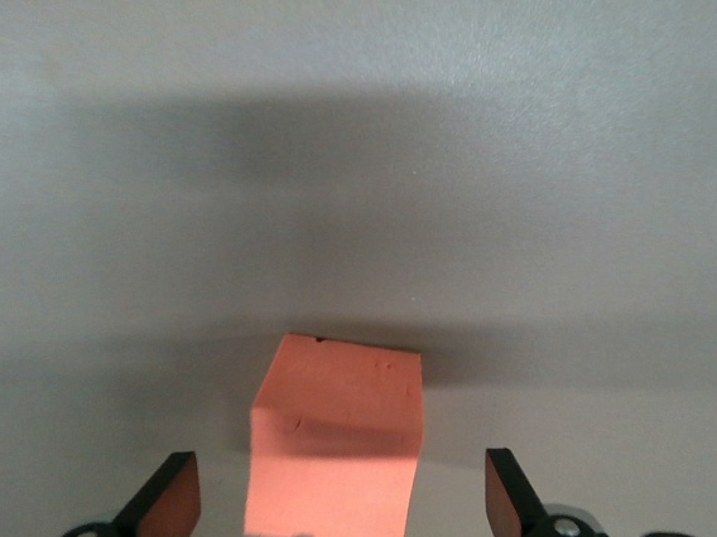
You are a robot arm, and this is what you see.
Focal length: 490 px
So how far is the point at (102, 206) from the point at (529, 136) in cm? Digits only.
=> 17.3
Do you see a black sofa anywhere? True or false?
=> false
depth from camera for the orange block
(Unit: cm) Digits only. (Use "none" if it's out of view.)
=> 17.3
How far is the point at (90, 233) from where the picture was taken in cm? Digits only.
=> 21.0
